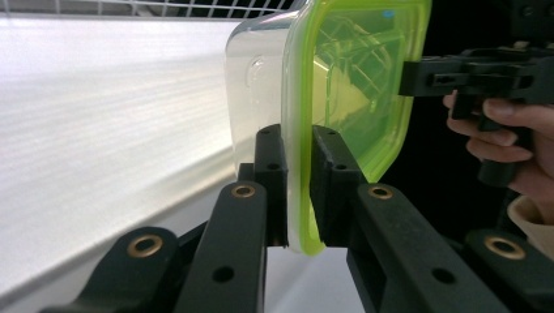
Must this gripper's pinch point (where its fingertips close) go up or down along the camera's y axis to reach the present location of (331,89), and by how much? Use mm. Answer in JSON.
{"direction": "up", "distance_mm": 40}

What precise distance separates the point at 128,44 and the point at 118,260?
451mm

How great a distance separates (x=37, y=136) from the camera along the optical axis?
31.7 centimetres

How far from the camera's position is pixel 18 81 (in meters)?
0.338

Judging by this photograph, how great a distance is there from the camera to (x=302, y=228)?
124 millimetres

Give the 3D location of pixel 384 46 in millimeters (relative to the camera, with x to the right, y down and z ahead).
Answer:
(72, -74, 189)

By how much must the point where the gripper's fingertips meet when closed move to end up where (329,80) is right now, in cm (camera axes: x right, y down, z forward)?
(3.0, -4.5, 7.6)

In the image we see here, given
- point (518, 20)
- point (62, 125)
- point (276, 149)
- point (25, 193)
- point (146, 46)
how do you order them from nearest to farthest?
point (276, 149), point (518, 20), point (25, 193), point (62, 125), point (146, 46)

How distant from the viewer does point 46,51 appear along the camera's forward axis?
0.360 m

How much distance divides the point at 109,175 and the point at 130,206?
0.155 feet

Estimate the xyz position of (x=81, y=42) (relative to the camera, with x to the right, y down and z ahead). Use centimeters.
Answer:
(-26.8, -15.7, 38.5)

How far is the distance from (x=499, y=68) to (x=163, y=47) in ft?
1.422

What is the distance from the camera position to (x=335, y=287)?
1.327 feet

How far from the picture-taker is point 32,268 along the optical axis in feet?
0.828

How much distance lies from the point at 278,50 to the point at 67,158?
30.6cm

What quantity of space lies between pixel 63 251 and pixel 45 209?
4.9 centimetres

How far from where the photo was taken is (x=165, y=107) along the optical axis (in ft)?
1.386

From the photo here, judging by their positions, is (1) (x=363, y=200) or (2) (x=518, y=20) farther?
(2) (x=518, y=20)

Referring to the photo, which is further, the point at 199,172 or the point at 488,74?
the point at 199,172

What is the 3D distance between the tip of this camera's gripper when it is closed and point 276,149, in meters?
0.012

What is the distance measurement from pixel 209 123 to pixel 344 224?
1.298ft

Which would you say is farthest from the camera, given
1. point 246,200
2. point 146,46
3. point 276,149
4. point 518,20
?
point 146,46

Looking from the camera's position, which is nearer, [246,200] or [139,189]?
[246,200]

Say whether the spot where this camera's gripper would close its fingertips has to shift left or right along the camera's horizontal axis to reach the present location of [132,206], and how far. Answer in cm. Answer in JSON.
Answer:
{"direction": "left", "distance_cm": 17.1}

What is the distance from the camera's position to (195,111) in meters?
0.449

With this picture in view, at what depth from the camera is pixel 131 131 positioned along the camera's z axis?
380mm

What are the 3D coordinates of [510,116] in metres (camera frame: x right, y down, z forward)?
(0.161, -0.028, 0.194)
